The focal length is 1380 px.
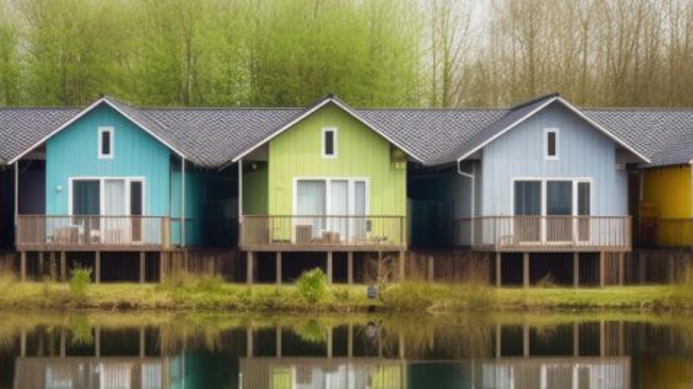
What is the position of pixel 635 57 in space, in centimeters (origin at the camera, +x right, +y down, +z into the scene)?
(1352, -641, 6420)

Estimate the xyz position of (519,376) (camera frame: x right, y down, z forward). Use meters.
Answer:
(3.03, 3.18, 23.91)

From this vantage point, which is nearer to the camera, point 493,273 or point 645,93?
point 493,273

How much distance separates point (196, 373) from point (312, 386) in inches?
104

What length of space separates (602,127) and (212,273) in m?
12.5

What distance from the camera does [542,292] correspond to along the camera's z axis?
3864 centimetres

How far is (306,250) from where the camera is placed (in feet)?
136

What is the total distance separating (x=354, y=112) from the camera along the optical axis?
4279 centimetres

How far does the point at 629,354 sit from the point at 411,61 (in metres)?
37.5

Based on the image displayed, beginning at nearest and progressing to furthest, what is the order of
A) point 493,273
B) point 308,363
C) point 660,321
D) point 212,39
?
1. point 308,363
2. point 660,321
3. point 493,273
4. point 212,39

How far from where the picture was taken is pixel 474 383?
22.9 m

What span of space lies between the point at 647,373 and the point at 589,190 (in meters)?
18.6

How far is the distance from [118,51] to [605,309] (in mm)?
32148

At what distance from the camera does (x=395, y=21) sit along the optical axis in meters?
63.5

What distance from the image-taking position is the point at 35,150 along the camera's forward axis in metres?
43.1

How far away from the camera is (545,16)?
6545 cm

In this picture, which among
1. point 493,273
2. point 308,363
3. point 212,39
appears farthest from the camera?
point 212,39

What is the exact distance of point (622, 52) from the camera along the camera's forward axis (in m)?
64.7

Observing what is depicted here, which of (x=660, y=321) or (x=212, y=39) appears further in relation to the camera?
(x=212, y=39)

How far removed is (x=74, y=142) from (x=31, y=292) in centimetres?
644

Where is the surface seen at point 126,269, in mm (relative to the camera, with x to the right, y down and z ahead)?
(-6752, 2309, 42864)

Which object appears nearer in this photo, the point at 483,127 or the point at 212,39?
the point at 483,127

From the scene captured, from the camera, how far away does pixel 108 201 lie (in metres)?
42.7
